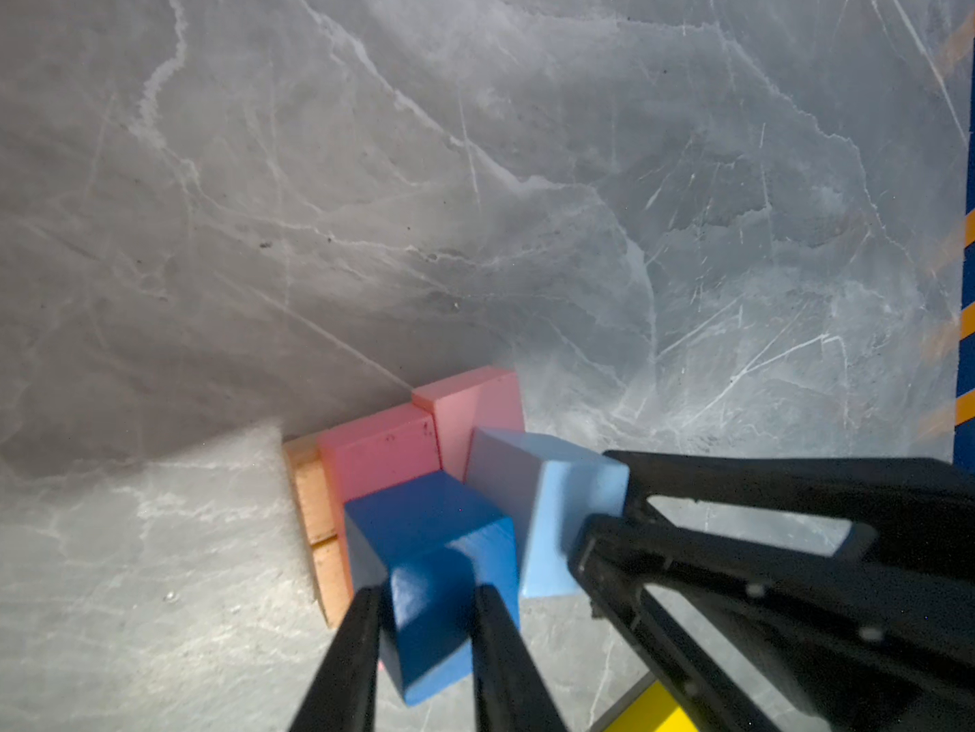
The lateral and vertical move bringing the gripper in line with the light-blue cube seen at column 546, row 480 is 1.1 inches right and 0.7 inches up.
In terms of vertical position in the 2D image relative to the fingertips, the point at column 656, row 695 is further down.
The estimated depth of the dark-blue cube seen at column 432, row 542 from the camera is 3.7 inches.
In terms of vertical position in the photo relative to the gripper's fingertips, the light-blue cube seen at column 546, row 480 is further up.
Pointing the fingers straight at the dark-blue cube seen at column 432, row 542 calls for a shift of 0.1 inches right and 0.5 inches up.
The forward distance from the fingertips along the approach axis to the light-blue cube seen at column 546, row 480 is 0.7 inches.
